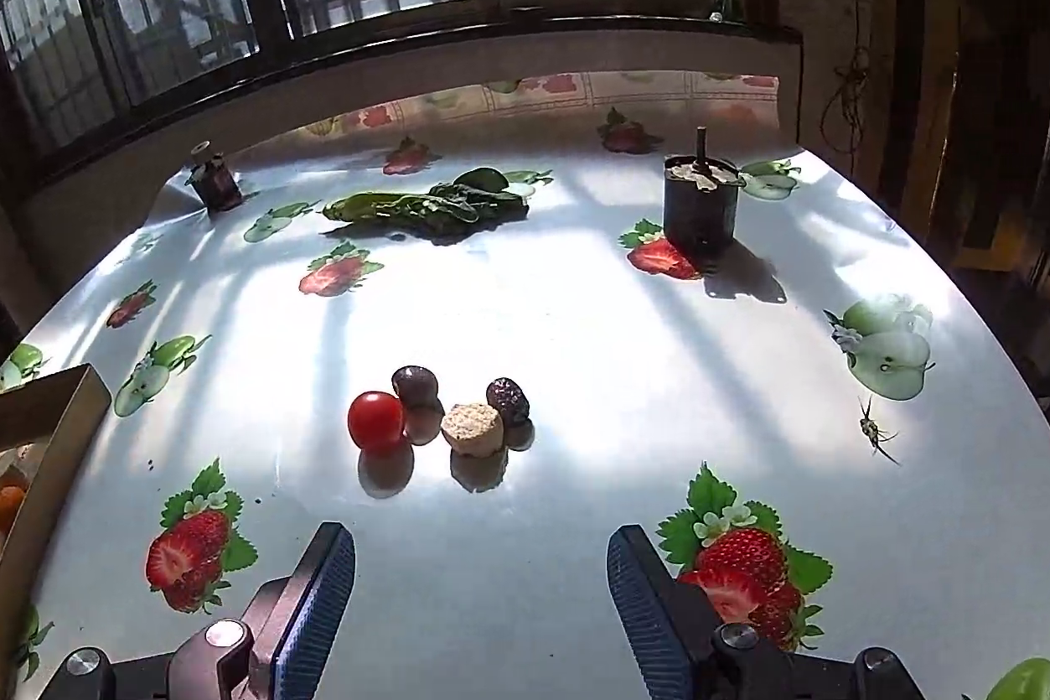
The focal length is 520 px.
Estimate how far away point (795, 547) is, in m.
0.181
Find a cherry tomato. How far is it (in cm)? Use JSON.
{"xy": [376, 422], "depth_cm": 24.5}
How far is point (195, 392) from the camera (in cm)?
32.2
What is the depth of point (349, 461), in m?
0.258
